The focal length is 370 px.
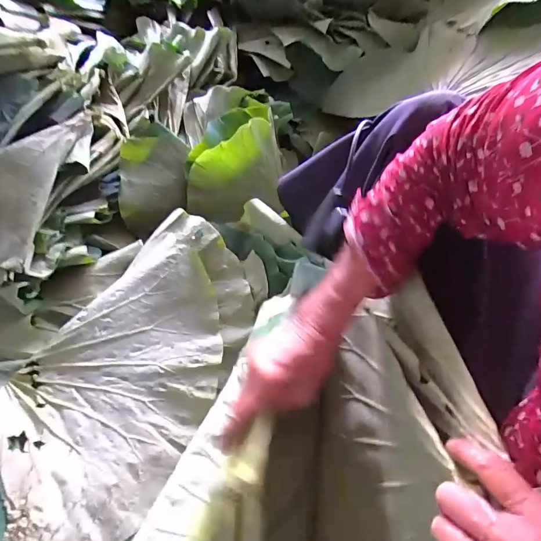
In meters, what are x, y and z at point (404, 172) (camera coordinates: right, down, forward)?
(0.123, -0.090, 0.344)

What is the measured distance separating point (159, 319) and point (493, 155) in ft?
1.538

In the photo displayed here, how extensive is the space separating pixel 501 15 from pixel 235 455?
0.875 m

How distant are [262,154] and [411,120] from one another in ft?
1.143

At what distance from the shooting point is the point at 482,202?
1.019 feet

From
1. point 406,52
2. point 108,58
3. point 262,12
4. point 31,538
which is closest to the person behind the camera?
point 31,538

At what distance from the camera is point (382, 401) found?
38.3cm

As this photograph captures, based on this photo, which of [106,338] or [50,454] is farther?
[106,338]

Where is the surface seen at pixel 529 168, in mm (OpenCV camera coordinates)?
(180, -71, 258)

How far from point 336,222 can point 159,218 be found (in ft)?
1.384

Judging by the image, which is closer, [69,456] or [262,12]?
[69,456]

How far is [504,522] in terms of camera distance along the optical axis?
0.724 ft

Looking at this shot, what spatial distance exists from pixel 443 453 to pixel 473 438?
0.026m

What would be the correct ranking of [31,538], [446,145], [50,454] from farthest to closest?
1. [50,454]
2. [31,538]
3. [446,145]

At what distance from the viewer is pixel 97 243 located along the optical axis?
652 mm

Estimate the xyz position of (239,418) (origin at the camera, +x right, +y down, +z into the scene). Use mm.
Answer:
(-28, 131, 331)

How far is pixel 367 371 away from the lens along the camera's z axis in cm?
40.6

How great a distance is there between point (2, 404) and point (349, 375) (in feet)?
1.437

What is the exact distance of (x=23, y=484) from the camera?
0.427 meters

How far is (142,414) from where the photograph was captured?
0.507 meters

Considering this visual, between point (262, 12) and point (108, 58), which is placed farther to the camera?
point (262, 12)

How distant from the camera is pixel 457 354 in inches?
12.09

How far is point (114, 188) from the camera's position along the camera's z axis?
0.713 m
